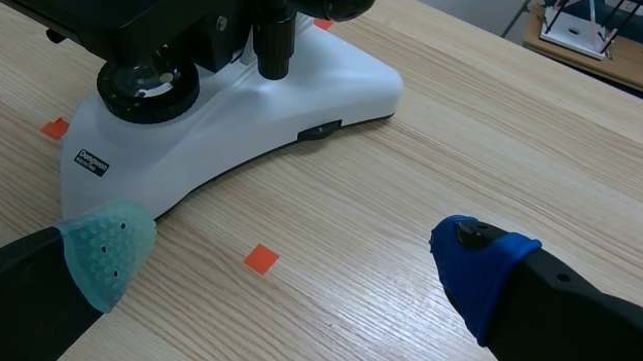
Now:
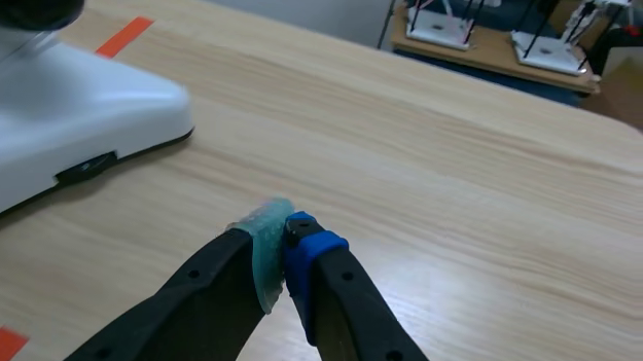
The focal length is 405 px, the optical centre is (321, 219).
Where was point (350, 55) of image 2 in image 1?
[524, 60]
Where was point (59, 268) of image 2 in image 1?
[295, 207]
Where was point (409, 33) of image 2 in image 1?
[544, 34]
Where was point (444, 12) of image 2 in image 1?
[587, 17]
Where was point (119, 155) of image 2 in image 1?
[342, 124]
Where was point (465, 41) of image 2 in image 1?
[602, 50]
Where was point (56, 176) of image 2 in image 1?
[298, 133]
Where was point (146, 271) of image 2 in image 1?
[361, 222]
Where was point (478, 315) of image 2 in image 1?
hidden
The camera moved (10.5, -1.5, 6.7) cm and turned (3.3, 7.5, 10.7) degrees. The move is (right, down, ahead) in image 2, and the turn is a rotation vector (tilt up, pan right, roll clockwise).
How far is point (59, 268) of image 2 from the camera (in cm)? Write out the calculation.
Match in image 1: (295, 207)
Lens distortion: small
With the camera's turn undone = (295, 207) rotated by (-3.3, -7.5, -10.7) degrees = (242, 240)
Disparity in x = 242 − 59 = 183 px
Pixels from centre = 242 − 321 = -79 px
Depth = (focal length × move right − pixels from centre × move ahead) / disparity = (405 × 10.5 − (-79) × 6.7) / 183 = (4252.5 − (-529.3)) / 183 = 4781.8 / 183 = 26.1 cm
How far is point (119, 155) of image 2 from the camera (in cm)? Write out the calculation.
Match in image 1: (342, 124)
Lens distortion: small
With the camera's turn undone = (342, 124) rotated by (-3.3, -7.5, -10.7) degrees = (274, 151)
Disparity in x = 274 − 119 = 155 px
Pixels from centre = 274 − 321 = -47 px
Depth = (focal length × move right − pixels from centre × move ahead) / disparity = (405 × 10.5 − (-47) × 6.7) / 155 = (4252.5 − (-314.9)) / 155 = 4567.4 / 155 = 29.5 cm
